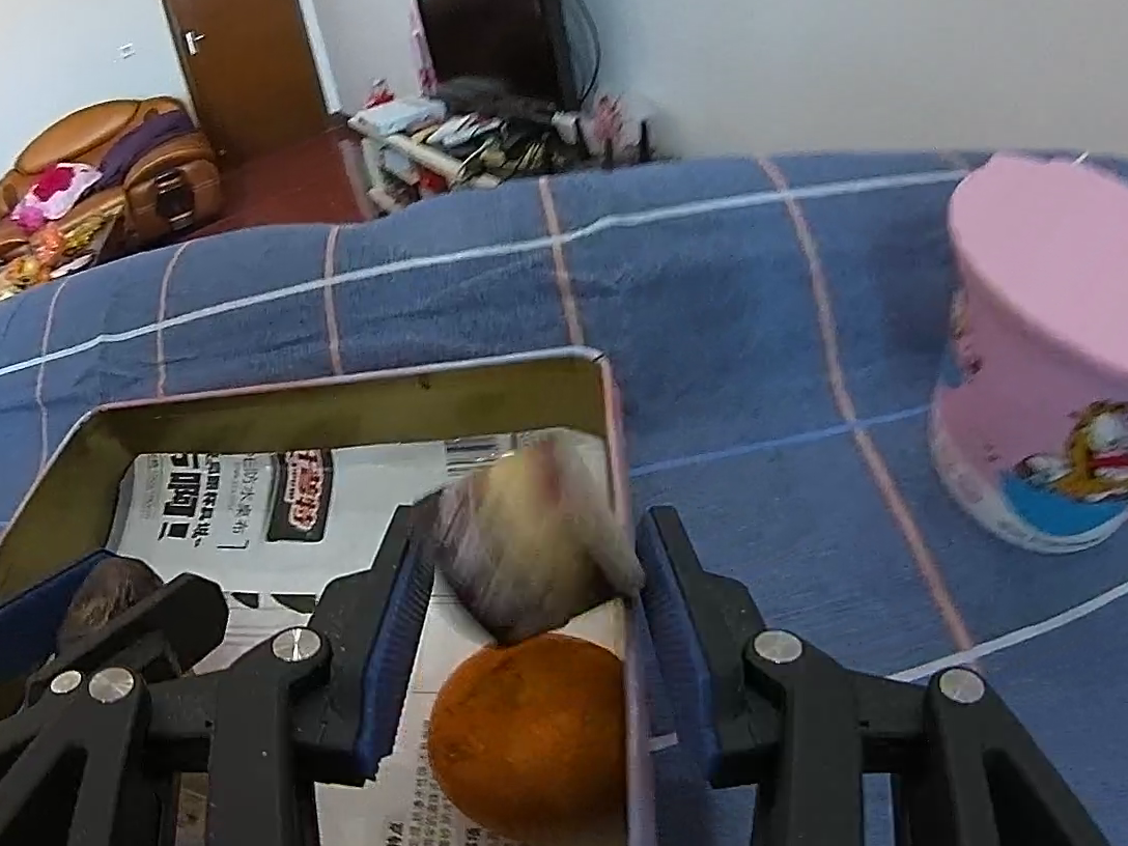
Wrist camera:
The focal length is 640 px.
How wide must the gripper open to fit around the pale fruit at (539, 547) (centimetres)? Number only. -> 3
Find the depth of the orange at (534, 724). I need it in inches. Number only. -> 4
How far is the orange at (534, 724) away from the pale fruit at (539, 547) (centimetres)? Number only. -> 4
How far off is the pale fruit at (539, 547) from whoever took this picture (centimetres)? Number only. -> 10
